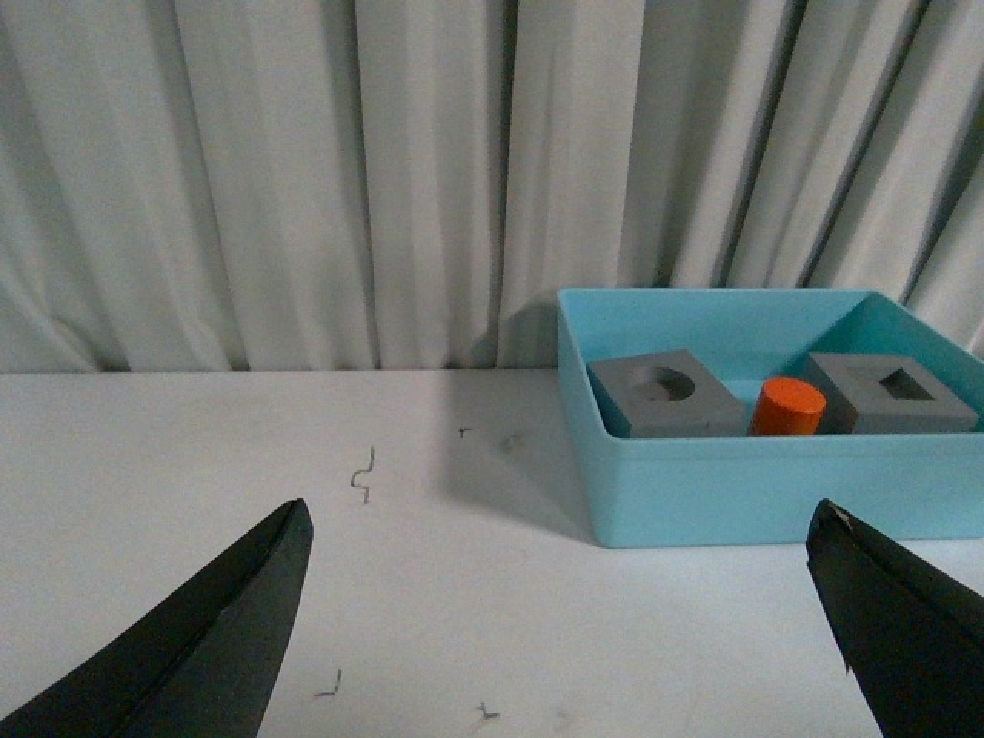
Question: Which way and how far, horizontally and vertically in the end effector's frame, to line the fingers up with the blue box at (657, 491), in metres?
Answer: It's 0.098 metres right and 0.192 metres down.

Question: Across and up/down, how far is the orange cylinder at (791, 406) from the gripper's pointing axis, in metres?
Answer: You'd move 0.202 metres right and 0.164 metres down.

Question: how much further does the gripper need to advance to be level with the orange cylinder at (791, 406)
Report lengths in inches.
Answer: 11.2 inches in the pointing direction.

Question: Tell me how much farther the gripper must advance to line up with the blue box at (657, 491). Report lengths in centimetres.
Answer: Roughly 22.9 centimetres.

